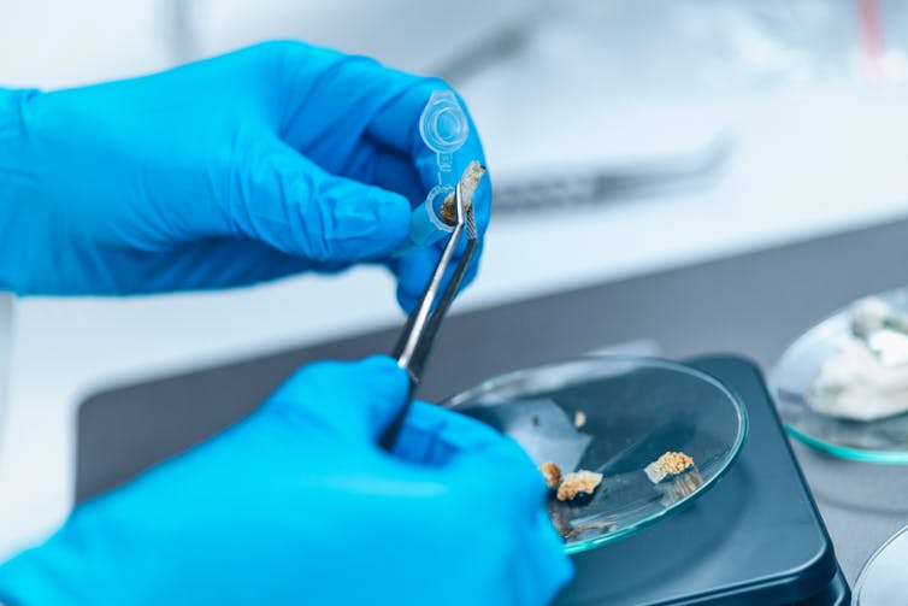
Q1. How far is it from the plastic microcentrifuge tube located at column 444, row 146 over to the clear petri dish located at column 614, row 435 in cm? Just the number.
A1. 10.6

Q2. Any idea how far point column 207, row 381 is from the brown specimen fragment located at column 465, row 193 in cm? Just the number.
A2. 20.3

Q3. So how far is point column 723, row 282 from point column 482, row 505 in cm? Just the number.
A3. 25.5

